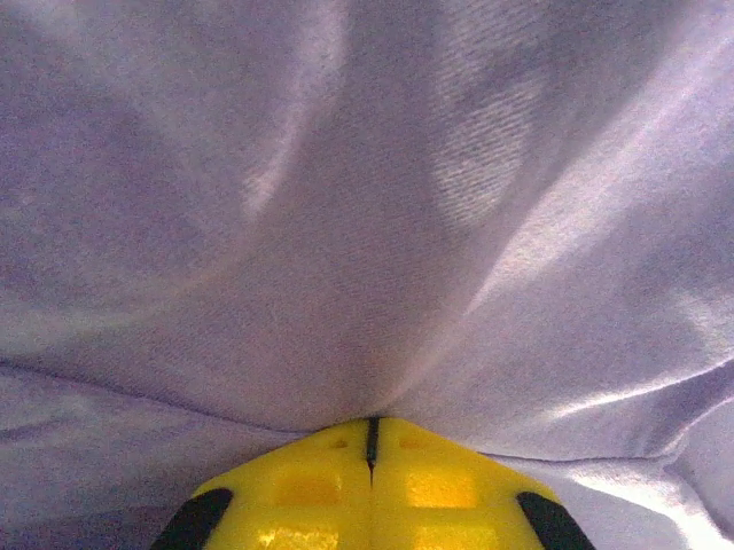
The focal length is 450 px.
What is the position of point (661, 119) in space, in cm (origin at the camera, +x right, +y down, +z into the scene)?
(4.6, -2.4, 6.9)

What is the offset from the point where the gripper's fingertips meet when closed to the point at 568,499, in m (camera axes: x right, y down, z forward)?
(0.054, 0.031, 0.026)

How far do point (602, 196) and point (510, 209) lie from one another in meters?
0.019

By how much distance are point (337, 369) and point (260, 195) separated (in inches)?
1.39

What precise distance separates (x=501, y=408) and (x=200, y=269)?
6.7 cm

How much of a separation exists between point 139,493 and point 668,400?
0.388ft

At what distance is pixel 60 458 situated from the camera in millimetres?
70

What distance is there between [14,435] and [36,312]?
0.024 meters

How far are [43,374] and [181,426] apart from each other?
22 millimetres

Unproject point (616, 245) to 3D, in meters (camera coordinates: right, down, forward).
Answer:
(0.047, -0.005, 0.084)

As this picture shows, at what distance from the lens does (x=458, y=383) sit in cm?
9.1

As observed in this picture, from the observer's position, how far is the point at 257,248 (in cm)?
6.6

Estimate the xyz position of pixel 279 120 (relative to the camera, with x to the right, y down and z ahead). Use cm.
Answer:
(-1.1, -2.0, 5.7)

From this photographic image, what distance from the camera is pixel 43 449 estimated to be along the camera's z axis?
0.069 m

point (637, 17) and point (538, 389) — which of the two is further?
point (538, 389)

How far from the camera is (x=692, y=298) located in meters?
0.087

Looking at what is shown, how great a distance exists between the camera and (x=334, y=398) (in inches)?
3.30

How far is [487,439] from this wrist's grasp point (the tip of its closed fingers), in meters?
0.026

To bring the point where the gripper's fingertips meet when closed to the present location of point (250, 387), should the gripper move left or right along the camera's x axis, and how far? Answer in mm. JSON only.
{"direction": "left", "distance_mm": 21}

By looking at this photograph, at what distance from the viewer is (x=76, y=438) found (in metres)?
0.070

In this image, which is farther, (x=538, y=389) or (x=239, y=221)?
(x=538, y=389)

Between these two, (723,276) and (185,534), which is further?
(723,276)

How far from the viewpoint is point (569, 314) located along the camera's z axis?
0.090 metres

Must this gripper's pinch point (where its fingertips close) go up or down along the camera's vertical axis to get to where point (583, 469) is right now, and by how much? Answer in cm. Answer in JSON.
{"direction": "down", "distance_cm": 2.0}

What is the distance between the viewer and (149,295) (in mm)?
62
